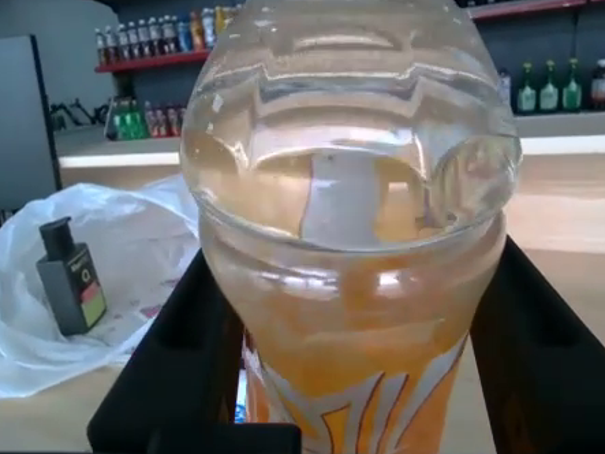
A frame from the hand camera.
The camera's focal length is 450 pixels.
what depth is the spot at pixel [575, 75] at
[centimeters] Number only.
171.6

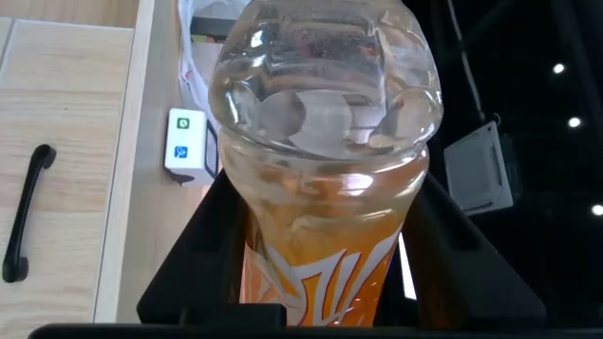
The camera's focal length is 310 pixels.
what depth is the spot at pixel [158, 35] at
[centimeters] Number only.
42.5

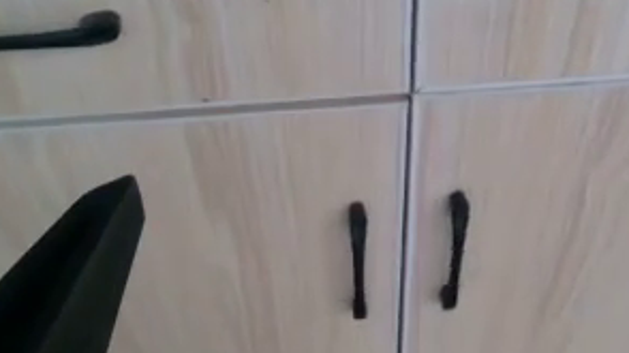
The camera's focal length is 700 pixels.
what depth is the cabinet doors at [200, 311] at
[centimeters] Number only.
65.1

